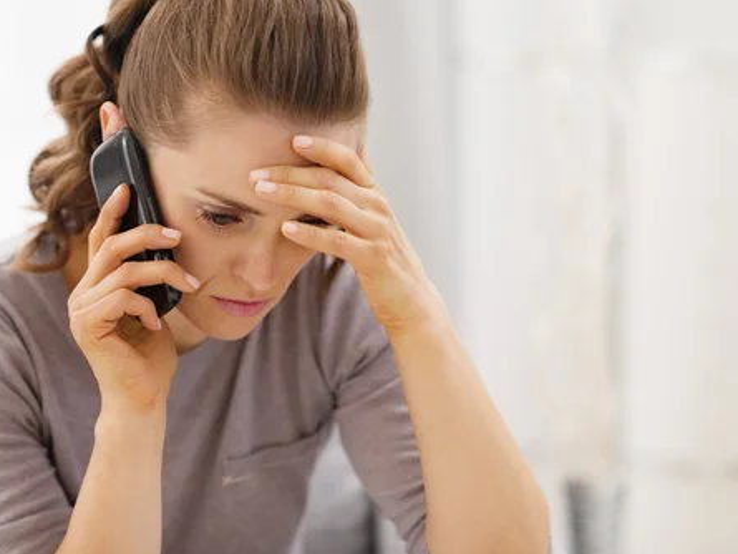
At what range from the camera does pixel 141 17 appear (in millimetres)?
1008

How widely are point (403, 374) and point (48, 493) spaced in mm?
372

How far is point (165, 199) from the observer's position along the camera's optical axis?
3.21 ft

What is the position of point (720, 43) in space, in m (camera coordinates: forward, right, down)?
(1.83, 0.60, -0.40)

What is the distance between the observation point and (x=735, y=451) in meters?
1.96

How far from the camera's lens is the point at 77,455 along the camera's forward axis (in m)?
1.14

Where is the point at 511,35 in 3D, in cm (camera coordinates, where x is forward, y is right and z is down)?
(179, 24, -41)

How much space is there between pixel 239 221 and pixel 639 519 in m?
1.32

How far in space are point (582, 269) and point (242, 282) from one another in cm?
100

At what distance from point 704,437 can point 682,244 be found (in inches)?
14.1

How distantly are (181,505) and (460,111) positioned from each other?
0.92 metres

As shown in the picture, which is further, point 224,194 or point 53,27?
point 53,27

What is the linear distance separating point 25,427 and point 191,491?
21cm

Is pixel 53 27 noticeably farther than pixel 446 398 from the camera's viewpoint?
Yes

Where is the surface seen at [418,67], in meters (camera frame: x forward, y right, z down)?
(1.77, 0.08, -0.35)

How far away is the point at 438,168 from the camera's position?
5.86 ft

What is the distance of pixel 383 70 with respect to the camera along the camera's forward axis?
5.82 ft

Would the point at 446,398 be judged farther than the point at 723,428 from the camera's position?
No

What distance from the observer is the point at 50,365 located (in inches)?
43.9

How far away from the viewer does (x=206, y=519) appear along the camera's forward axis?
47.6 inches

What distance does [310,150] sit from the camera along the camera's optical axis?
938 millimetres
